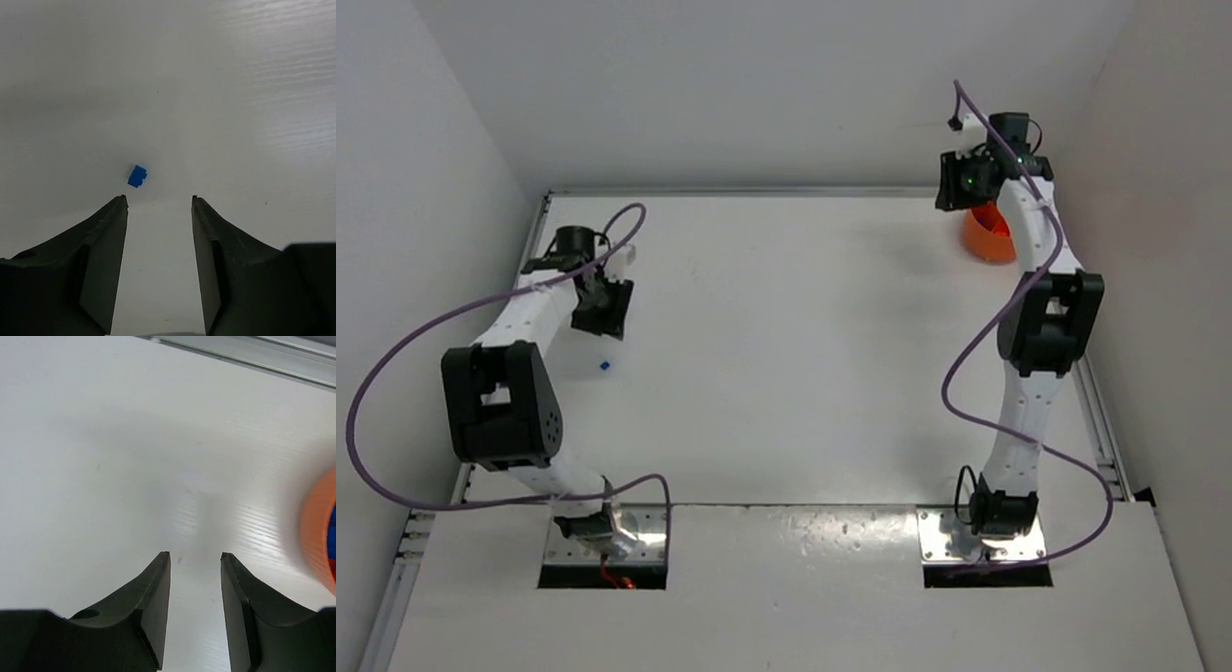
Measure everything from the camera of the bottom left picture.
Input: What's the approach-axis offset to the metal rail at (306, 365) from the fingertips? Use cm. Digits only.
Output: 23.3
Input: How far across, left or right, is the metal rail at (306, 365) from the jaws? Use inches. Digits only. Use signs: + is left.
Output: -4.5
